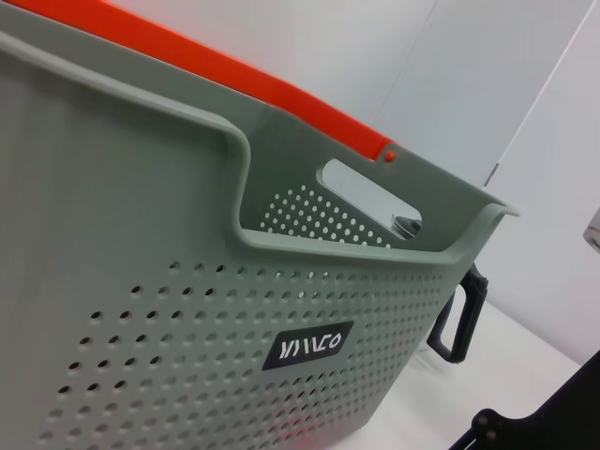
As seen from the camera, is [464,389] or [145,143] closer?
[145,143]

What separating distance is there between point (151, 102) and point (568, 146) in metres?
0.903

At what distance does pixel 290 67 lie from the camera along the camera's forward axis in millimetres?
532

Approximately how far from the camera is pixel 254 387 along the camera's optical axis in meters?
0.260

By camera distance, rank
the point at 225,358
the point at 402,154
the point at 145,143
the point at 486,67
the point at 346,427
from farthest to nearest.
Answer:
1. the point at 486,67
2. the point at 402,154
3. the point at 346,427
4. the point at 225,358
5. the point at 145,143

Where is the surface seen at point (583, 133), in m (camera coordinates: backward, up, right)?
(-0.898, 0.148, 0.450)

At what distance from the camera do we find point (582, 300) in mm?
892

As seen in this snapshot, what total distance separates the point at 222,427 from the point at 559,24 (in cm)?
82.5

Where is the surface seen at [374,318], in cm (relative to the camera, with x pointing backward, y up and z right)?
(-30.9, -4.9, 4.4)

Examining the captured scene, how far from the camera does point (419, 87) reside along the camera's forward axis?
68.6 cm

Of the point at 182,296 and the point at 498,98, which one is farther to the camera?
the point at 498,98

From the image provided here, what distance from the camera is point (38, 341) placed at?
6.89 inches

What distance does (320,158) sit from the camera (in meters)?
0.500

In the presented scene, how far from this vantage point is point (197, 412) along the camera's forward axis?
0.794 feet

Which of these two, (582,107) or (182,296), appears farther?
(582,107)

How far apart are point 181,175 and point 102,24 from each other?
265 millimetres

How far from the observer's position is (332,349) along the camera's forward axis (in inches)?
11.51

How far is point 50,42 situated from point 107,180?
257 mm

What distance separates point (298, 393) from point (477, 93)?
0.618 m

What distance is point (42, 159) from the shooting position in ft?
0.481

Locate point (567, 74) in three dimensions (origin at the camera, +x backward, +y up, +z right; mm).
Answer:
(-913, 244, 433)

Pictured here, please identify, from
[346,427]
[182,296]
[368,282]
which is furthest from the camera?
[346,427]

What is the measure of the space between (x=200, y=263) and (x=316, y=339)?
0.321 feet
